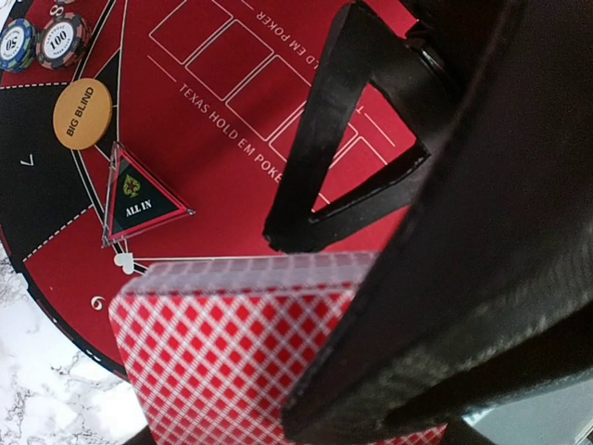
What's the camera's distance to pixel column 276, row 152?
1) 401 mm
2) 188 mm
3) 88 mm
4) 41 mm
2

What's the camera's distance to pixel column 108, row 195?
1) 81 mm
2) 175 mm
2

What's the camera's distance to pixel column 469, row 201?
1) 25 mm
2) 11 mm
1

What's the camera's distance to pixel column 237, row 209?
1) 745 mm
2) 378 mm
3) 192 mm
3

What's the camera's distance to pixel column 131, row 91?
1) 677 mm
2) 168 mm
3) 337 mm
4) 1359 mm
2

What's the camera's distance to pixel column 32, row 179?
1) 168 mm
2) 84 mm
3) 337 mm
1

